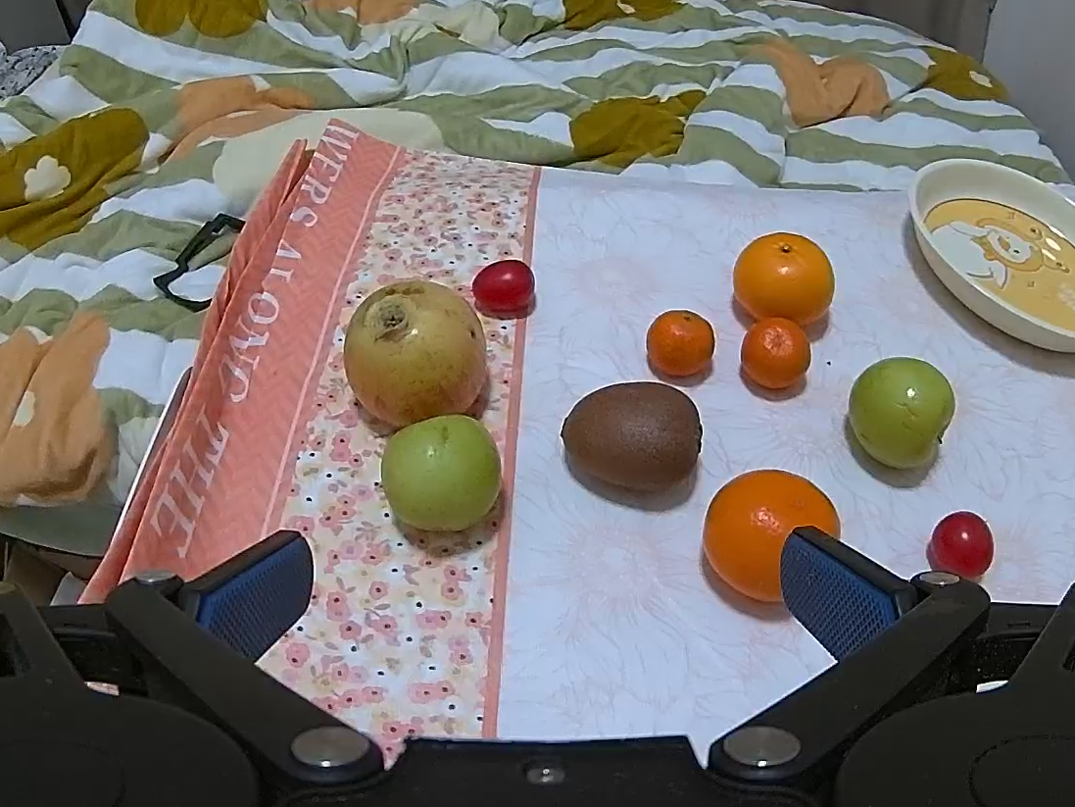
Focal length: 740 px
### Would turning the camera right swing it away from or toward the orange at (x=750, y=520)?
toward

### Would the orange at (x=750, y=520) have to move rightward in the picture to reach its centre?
no

